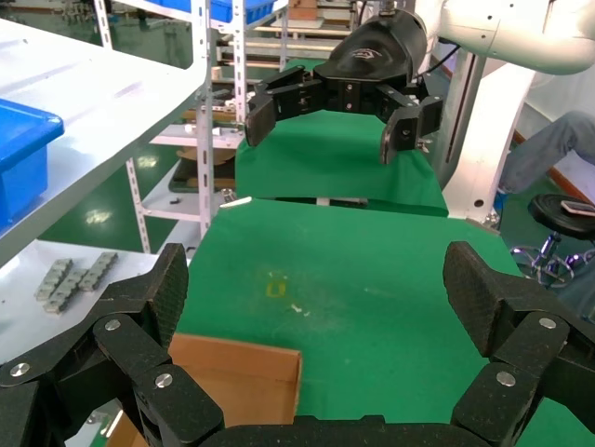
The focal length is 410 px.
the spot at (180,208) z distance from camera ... 169.7 cm
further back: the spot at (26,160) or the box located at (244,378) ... The box located at (244,378)
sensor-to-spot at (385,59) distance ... 34.1 cm
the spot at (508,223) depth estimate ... 258.1 cm
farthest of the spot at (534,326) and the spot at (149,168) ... The spot at (149,168)
